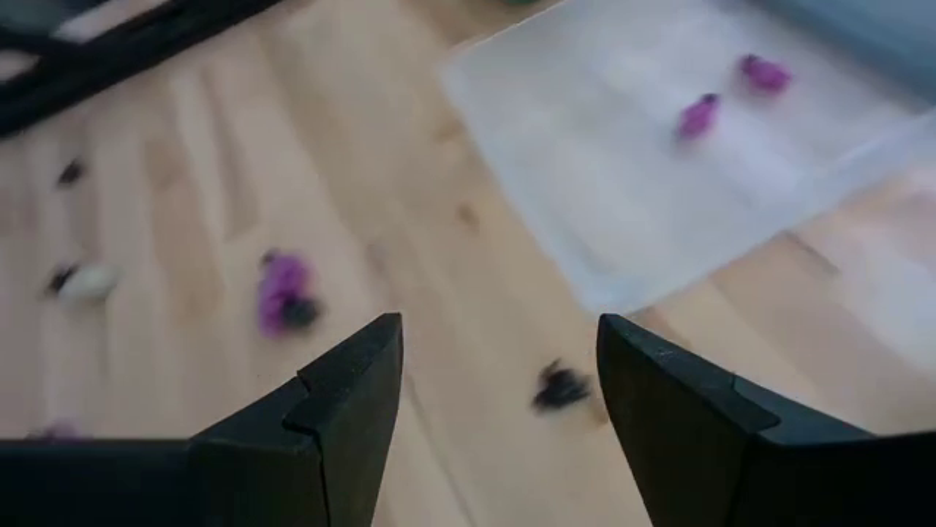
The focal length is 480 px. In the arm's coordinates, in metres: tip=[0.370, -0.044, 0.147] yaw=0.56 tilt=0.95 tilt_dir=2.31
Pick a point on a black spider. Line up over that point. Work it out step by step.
Black spider: pixel (559, 384)
Going straight down, the gripper lands at: (558, 462)
Error right in the image ≈ 0.004 m
Error up in the image ≈ 0.038 m
Image right, in the arm's axes = (cos(yaw), sin(yaw)) = (cos(0.56), sin(0.56)) = (0.847, 0.531)
Image up, in the arm's axes = (-sin(yaw), cos(yaw)) = (-0.531, 0.847)
Move = error right · image right + error up · image up = 0.004 · (0.847, 0.531) + 0.038 · (-0.531, 0.847) = (-0.017, 0.034) m
New position = tip + move = (0.370, -0.044) + (-0.017, 0.034) = (0.353, -0.010) m
Distance to move = √((-0.017)² + 0.034²) = 0.038 m
Lined up before the move (within 0.02 m)? 0.038 ≥ 0.02, so no
